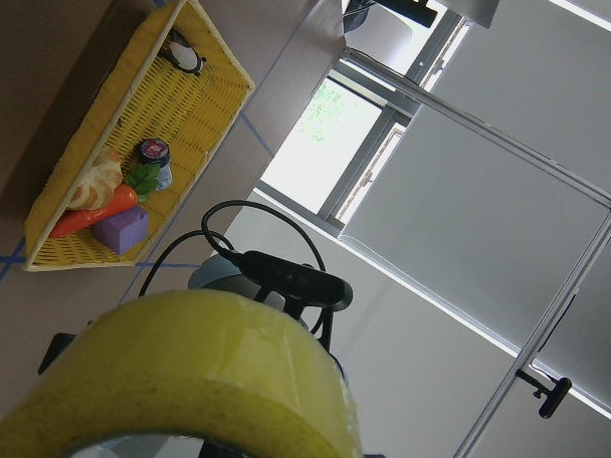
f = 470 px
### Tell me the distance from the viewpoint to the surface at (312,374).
The depth is 14.0 centimetres.

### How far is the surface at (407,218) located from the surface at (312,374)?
I'd say 248.0 centimetres.

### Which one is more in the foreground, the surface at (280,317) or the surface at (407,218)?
The nearer one is the surface at (280,317).

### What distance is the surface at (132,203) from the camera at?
Estimated at 74.1 centimetres.

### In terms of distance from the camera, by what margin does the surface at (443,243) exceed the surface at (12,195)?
That's about 194.5 centimetres.

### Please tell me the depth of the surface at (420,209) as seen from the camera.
Roughly 255.1 centimetres.

